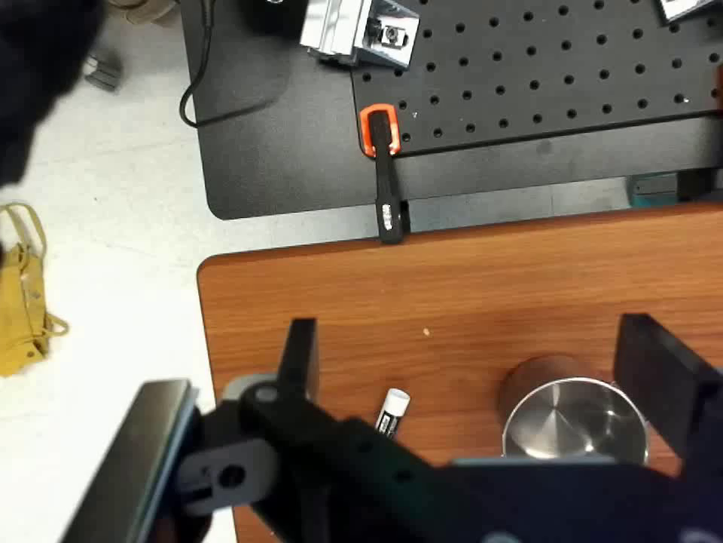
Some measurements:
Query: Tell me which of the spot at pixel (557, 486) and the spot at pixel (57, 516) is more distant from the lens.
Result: spot at pixel (57, 516)
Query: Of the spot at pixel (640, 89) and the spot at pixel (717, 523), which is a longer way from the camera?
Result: spot at pixel (640, 89)
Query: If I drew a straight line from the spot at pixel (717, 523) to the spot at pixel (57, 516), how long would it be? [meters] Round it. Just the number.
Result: 1.69
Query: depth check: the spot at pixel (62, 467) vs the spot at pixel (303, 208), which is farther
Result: spot at pixel (62, 467)
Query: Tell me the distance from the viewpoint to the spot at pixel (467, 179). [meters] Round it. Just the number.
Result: 0.44
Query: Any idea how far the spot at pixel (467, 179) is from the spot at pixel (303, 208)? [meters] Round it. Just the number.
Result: 0.14
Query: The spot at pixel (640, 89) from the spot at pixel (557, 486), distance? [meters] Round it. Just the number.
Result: 0.40
